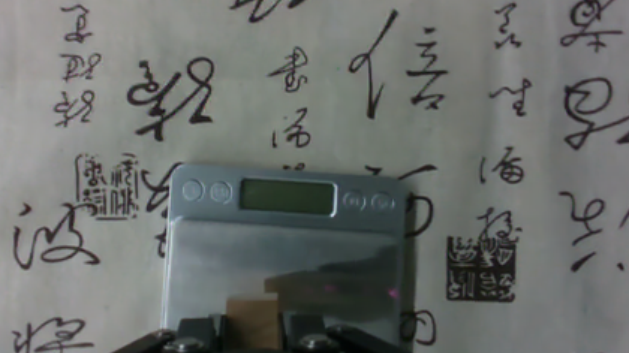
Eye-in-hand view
Depth estimate for point [301, 78], please.
11.9 in
From where this photo was taken, how far away is point [247, 121]?
11.9 in
What is the distance between the camera and point [506, 304]?
12.2 in
Say the depth of point [562, 268].
12.3 in
